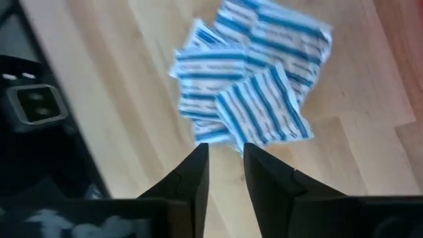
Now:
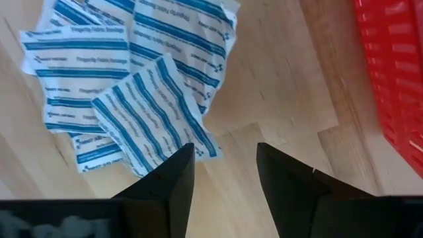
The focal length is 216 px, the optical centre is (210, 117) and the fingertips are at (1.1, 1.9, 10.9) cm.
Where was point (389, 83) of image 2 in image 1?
out of view
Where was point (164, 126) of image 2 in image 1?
[267, 114]
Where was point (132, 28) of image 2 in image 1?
[247, 45]
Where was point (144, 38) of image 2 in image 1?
[256, 52]
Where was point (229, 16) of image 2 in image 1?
[326, 35]
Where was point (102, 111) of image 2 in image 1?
[221, 103]
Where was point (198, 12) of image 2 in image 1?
[300, 33]
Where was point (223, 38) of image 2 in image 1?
[320, 51]
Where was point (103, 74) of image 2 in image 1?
[224, 77]
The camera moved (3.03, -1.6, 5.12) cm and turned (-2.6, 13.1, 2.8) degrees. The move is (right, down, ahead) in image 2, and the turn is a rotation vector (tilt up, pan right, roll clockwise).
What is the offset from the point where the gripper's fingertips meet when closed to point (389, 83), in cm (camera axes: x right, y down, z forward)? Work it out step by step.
In image 1: out of view, so can't triangulate
Depth by eye ≈ 9.8 cm
Right of the camera = (x - centre x) × depth / focal length = (389 - 210) × 9.8 / 216 = 8.1 cm
Down from the camera = (y - centre y) × depth / focal length = (83 - 117) × 9.8 / 216 = -1.5 cm
Offset = (right, down, depth) - fingertips = (8.1, -1.5, 9.8) - (1.1, 1.9, 10.9) = (7.0, -3.4, -1.1) cm
Between the fingers? no
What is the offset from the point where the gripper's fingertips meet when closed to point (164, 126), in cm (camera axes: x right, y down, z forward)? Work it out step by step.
In image 1: (267, 114)
Lens distortion: small
With the camera's turn undone = (267, 114) rotated by (2.6, -13.1, -2.8) degrees = (216, 103)
Disparity in x = 216 - 164 = 52 px
Pixels from centre = 216 - 210 = 6 px
Depth = (focal length × move right - pixels from centre × move ahead) / disparity = (216 × 3.03 - 6 × 5.12) / 52 = (654.48 - 30.72) / 52 = 623.76 / 52 = 12.0 cm
Right of the camera = (x - centre x) × depth / focal length = (164 - 210) × 12.0 / 216 = -2.6 cm
Down from the camera = (y - centre y) × depth / focal length = (126 - 117) × 12.0 / 216 = 0.5 cm
Offset = (right, down, depth) - fingertips = (-2.6, 0.5, 12.0) - (1.1, 1.9, 10.9) = (-3.7, -1.4, 1.1) cm
Between the fingers? maybe
